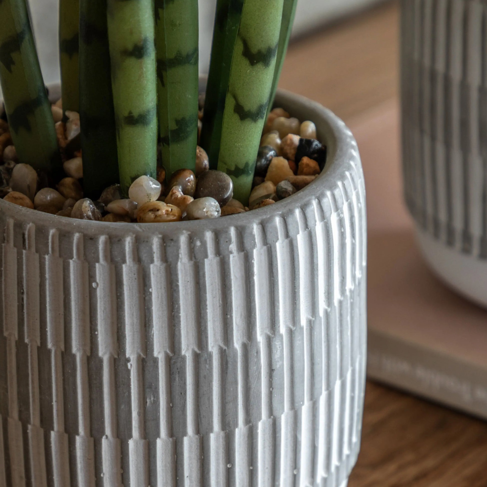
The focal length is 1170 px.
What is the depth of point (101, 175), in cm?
32.0
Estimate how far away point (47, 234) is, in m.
0.284
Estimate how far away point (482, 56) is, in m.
0.439
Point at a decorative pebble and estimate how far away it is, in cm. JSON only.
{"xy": [158, 213], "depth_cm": 29.4}
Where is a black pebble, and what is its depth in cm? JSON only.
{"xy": [264, 160], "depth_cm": 33.6}
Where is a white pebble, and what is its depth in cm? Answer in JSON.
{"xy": [24, 180], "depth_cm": 31.6}
